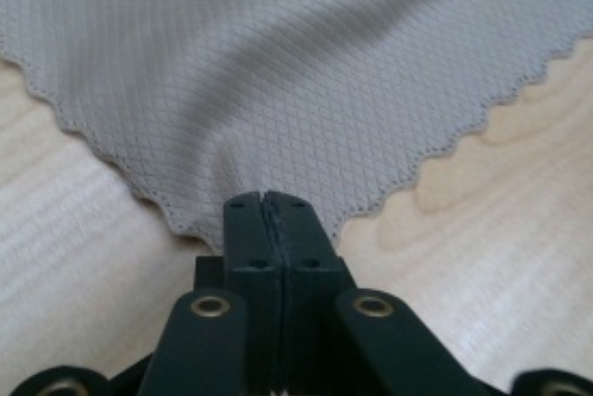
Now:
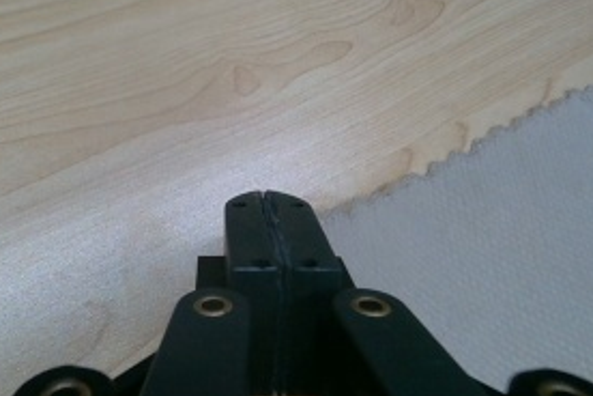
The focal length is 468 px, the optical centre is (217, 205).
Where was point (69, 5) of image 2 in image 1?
out of view
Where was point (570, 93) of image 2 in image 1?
out of view
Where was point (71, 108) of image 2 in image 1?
out of view
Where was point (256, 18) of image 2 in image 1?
out of view
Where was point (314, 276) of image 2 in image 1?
on the gripper
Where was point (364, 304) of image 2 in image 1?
on the gripper
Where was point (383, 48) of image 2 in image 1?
out of view
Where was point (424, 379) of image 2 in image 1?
on the gripper
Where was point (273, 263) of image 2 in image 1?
on the gripper
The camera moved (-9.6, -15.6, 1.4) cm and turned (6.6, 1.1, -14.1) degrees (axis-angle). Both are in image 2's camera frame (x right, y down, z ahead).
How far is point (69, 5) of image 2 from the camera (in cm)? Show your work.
Match in image 1: out of view, so can't triangulate
Depth by eye ~ 19.4 cm
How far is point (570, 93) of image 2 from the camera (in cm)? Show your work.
Match in image 1: out of view, so can't triangulate
Depth by eye ~ 22.5 cm
